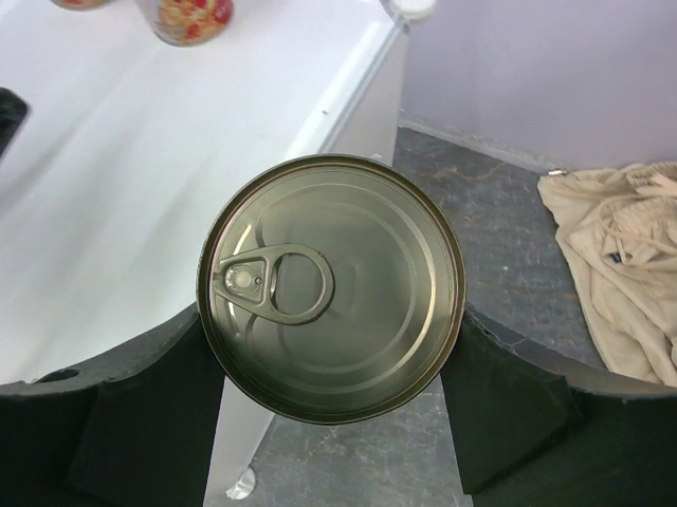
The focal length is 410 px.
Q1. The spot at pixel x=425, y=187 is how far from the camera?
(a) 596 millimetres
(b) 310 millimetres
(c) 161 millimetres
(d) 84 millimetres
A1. (a) 596 millimetres

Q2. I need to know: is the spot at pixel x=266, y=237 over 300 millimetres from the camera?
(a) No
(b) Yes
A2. (a) No

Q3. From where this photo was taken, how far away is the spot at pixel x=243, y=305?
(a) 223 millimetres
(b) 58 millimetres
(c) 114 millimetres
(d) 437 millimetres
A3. (c) 114 millimetres

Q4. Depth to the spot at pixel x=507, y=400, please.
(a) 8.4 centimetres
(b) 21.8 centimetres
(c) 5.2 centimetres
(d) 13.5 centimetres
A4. (a) 8.4 centimetres

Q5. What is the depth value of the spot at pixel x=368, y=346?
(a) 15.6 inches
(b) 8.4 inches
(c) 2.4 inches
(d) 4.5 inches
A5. (d) 4.5 inches

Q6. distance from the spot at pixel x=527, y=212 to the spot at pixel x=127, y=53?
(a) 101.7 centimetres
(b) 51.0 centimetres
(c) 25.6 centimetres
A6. (b) 51.0 centimetres

